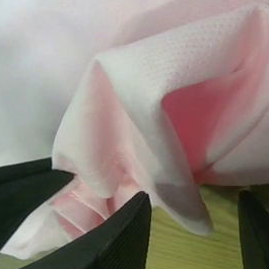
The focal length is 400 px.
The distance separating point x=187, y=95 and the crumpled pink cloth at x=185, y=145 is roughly 2 centimetres.
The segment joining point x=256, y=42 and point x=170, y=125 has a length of 3 centimetres.
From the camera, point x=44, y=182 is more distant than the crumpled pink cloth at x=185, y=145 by 5 centimetres.
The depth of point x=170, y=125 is 12 centimetres.
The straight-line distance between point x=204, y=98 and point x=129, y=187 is 9 centimetres.
